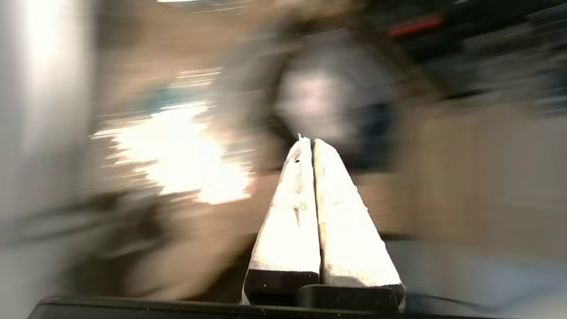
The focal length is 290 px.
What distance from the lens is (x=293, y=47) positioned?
0.717 m

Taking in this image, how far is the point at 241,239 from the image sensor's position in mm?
684
